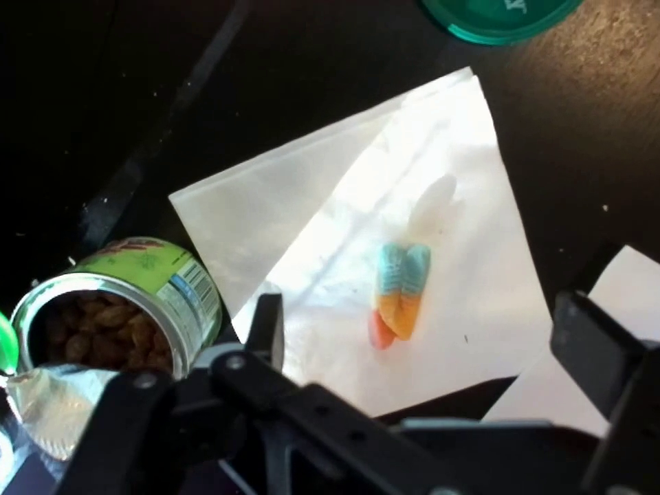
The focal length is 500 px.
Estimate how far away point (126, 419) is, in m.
0.095
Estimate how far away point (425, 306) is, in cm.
28.4
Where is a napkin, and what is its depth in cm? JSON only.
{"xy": [475, 289], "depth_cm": 27.8}
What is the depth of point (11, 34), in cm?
25.4
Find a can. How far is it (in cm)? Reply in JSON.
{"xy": [183, 289], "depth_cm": 25.2}
